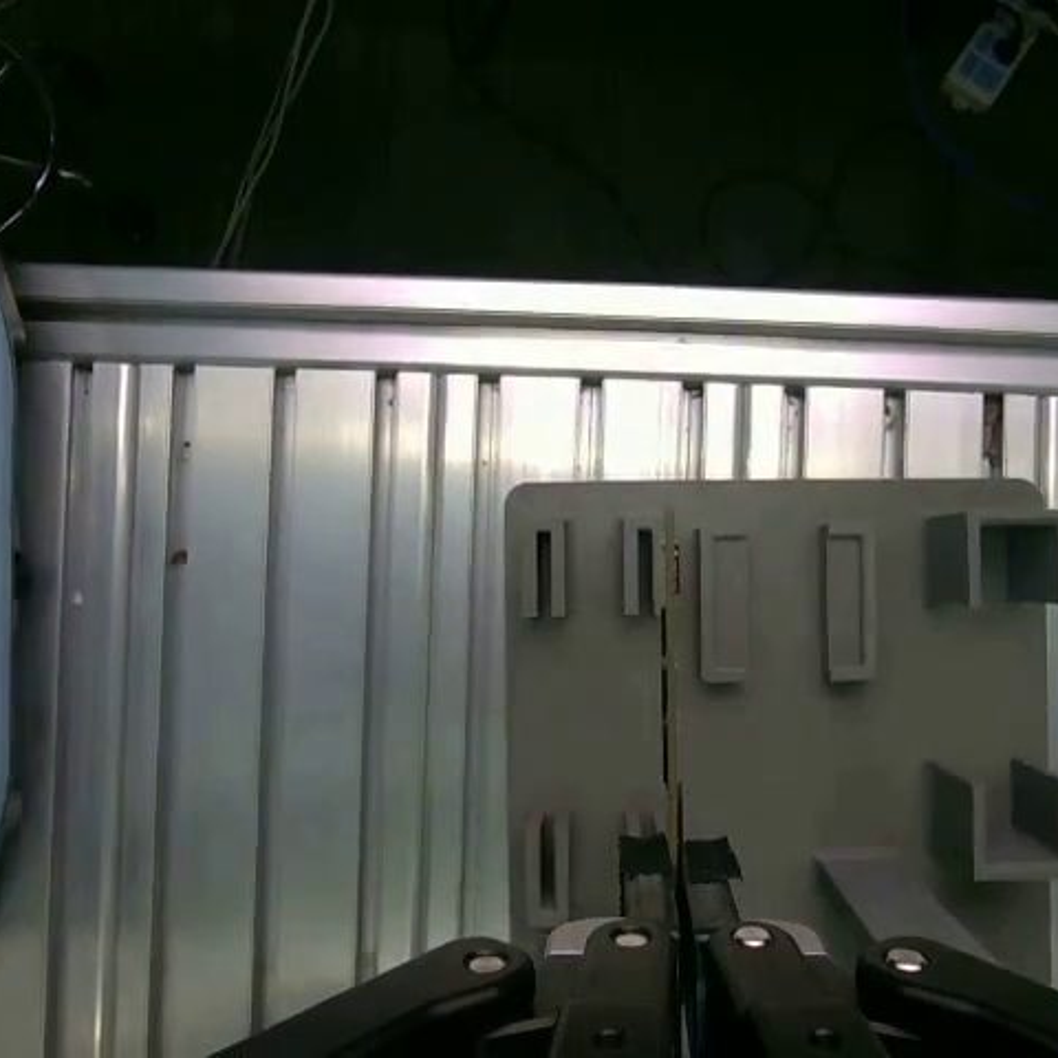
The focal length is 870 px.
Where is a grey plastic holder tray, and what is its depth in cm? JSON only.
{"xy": [829, 688], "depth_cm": 33.3}
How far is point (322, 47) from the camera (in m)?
1.181
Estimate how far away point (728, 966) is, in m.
0.108
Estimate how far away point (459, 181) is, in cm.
117.6
